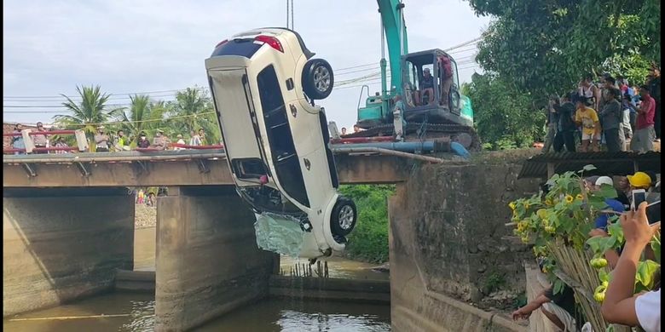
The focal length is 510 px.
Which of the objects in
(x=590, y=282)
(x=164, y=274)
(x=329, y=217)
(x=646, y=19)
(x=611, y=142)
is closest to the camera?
(x=590, y=282)

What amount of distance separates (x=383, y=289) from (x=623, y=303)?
14764 mm

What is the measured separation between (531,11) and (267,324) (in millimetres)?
10774

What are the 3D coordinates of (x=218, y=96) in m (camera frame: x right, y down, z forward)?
(-2.12, -1.29, 9.55)

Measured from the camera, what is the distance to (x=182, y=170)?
14359 millimetres

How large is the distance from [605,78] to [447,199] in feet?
11.9

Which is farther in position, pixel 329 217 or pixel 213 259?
pixel 213 259

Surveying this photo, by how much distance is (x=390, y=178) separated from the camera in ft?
40.8

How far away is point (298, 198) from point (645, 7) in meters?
6.41

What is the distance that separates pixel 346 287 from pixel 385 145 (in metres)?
6.48

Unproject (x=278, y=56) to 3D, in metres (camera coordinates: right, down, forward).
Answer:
(-1.00, -2.03, 9.49)

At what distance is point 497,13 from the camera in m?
10.2

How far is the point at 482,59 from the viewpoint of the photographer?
13.4 meters

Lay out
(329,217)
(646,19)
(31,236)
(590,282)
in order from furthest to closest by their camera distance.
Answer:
(31,236) > (329,217) > (646,19) > (590,282)

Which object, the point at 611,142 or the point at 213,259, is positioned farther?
the point at 213,259

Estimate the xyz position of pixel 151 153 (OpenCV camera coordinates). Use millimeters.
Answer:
(-5092, -347, 14430)

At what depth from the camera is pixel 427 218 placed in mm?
11062

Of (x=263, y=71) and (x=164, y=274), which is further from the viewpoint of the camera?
(x=164, y=274)

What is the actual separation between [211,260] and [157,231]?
1795mm

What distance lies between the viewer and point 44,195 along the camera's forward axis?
1772cm

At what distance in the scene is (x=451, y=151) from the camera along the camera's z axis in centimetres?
1186

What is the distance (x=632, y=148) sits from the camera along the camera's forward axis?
8422 millimetres

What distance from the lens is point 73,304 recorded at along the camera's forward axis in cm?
1770
